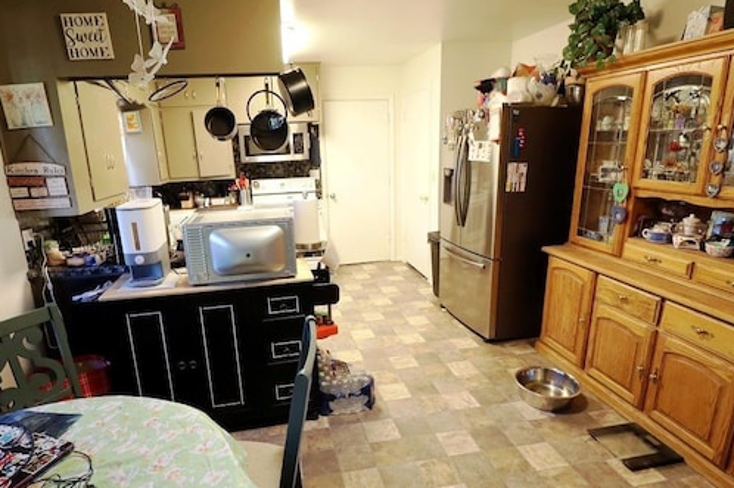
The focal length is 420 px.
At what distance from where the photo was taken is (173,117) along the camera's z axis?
3.95 metres

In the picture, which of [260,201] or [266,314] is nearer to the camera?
[266,314]

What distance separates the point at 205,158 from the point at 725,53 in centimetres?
385

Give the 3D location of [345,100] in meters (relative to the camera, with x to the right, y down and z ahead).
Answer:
(-0.27, -1.65, 4.97)

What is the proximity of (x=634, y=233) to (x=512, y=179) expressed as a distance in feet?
2.59

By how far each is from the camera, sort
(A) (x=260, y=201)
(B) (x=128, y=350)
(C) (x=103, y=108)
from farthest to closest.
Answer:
(A) (x=260, y=201) > (C) (x=103, y=108) > (B) (x=128, y=350)

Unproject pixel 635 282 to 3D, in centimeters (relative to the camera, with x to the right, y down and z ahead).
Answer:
(138, 20, 231)

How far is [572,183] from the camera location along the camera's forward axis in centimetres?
313

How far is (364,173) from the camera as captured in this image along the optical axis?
5204mm

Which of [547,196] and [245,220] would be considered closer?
[245,220]

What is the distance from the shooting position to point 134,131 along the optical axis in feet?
11.1

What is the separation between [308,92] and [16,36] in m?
1.52

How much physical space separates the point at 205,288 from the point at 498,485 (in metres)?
1.69

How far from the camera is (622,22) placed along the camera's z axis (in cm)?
259

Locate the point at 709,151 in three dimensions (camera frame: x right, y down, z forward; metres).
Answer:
(1.56, -0.42, 2.11)

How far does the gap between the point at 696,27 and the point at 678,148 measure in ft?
1.88

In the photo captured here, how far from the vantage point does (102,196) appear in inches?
101

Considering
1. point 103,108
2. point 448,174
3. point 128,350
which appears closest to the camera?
point 128,350

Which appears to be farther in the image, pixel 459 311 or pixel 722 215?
pixel 459 311

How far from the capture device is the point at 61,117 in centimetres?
217

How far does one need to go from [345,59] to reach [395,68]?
2.39 feet

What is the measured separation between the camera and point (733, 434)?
1.90 meters

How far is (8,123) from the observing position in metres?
2.11
